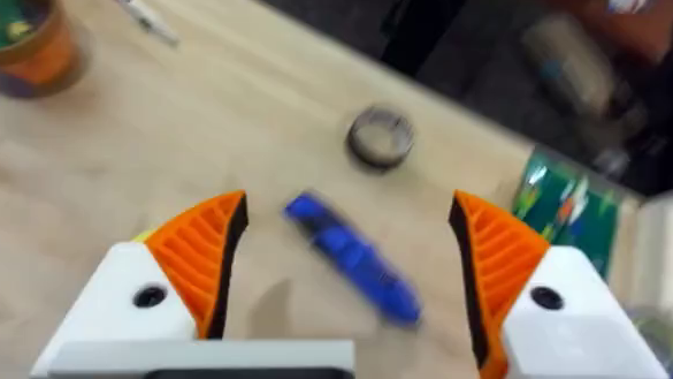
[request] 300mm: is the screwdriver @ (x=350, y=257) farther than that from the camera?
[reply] Yes.
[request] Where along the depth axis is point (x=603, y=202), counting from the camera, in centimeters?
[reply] 65.8cm.
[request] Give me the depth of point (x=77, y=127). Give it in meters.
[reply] 0.517m.
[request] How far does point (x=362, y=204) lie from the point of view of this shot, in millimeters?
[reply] 572mm.
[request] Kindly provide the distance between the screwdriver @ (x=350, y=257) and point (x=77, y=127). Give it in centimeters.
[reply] 37.1cm.
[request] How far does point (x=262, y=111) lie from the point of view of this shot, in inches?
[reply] 23.0in.
